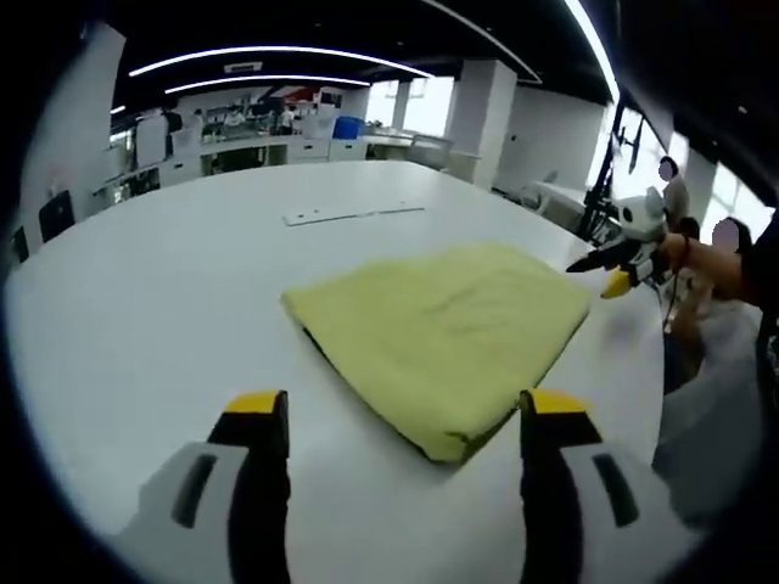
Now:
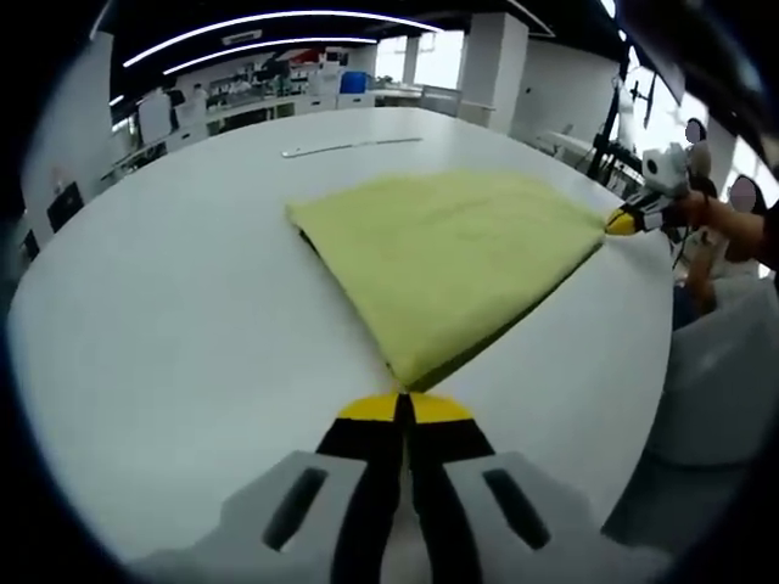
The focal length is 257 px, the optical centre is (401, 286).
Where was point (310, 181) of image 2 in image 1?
[313, 264]
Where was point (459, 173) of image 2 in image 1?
[462, 257]
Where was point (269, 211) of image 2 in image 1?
[272, 302]
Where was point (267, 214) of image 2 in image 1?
[270, 307]
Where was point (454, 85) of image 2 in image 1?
[442, 132]
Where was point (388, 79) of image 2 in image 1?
[378, 124]
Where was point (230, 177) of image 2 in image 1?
[225, 241]
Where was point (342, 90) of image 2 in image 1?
[335, 135]
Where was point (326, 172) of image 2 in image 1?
[328, 252]
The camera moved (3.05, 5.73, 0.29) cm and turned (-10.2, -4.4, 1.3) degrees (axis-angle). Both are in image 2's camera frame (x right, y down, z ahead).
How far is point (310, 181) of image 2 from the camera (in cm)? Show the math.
Same point in image 1: (313, 264)
Lens distortion: too large to triangulate
Depth ≈ 30.3 cm
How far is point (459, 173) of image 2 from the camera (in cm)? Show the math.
Same point in image 1: (462, 257)
Lens distortion: too large to triangulate
Depth ≈ 34.5 cm
